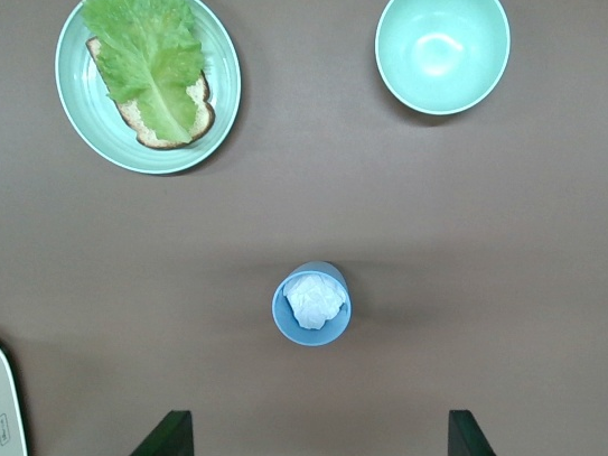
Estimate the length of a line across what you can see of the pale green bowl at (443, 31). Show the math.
Real size ≈ 13.4 cm
Edges: (375, 48), (508, 48)
Apparent size = 508 − 375 = 133 px
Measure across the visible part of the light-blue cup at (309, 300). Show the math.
Real size ≈ 8.4 cm
Edges: (298, 267), (324, 344)
Apparent size = √((324 − 298)² + (344 − 267)²) = 81 px
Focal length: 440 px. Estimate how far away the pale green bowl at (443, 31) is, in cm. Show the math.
Distance = focal length × real size / apparent size = 440 × 13.4 / 133 = 44.3 cm
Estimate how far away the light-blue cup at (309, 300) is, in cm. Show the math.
Distance = focal length × real size / apparent size = 440 × 8.4 / 81 = 45.6 cm
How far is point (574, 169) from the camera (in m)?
0.507
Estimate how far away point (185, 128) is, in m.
0.458
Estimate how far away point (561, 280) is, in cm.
53.4
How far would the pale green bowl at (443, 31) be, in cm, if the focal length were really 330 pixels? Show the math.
Distance = focal length × real size / apparent size = 330 × 13.4 / 133 = 33.2 cm
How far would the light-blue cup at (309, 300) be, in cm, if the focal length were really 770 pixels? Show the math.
Distance = focal length × real size / apparent size = 770 × 8.4 / 81 = 79.9 cm
